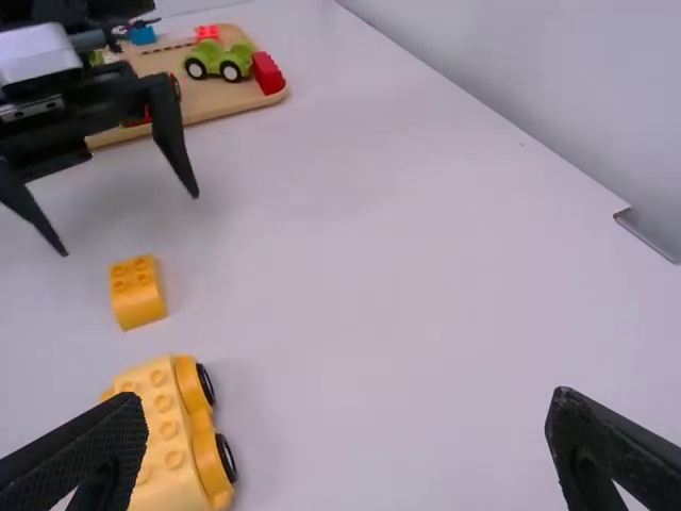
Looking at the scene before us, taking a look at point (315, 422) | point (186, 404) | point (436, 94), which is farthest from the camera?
point (436, 94)

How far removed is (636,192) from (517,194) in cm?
11.9

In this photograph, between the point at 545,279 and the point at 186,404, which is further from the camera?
the point at 545,279

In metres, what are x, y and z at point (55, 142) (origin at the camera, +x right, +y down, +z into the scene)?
(-0.201, -0.083, 0.291)

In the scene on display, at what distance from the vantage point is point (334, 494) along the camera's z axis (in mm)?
227

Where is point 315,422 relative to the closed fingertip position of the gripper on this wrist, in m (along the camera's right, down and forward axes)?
(-0.017, 0.063, 0.158)

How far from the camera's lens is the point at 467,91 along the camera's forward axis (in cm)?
56.0

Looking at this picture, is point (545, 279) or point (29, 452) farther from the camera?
point (545, 279)

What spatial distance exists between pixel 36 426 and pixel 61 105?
203mm

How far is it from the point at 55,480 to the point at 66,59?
0.777 feet

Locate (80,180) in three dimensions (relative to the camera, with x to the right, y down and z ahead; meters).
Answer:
(-0.263, -0.081, 0.416)

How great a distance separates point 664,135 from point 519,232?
15.4 cm

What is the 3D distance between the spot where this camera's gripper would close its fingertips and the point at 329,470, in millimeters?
164

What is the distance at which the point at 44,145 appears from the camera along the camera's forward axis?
11.34 inches

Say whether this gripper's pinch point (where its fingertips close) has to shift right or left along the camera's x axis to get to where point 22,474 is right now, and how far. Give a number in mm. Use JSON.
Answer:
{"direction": "left", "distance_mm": 48}

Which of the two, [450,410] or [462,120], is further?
[462,120]

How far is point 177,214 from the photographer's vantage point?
0.381m

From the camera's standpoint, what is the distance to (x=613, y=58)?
0.377 metres

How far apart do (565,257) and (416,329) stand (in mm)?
146

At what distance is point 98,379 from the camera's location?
27.4cm

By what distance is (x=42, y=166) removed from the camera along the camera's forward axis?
0.294 m

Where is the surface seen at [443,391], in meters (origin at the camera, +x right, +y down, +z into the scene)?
(0.064, 0.083, 0.265)

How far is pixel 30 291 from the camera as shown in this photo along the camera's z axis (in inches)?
12.76

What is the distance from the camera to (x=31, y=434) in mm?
251

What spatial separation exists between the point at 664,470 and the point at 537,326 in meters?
0.253

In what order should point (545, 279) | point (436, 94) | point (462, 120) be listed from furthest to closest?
1. point (436, 94)
2. point (462, 120)
3. point (545, 279)

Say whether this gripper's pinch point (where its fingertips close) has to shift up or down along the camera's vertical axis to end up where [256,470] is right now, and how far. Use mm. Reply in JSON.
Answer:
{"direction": "down", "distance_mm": 84}
